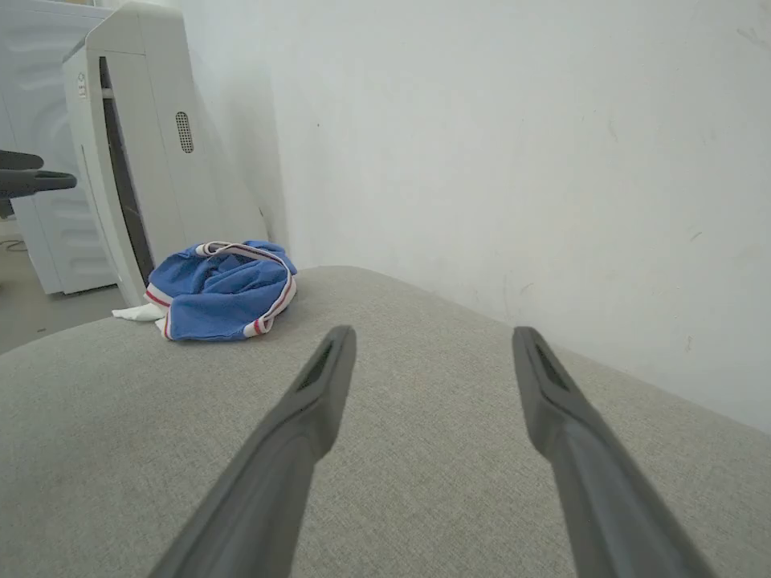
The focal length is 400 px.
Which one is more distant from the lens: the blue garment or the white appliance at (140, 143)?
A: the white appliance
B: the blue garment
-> A
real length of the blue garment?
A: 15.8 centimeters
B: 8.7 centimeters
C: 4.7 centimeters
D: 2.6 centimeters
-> A
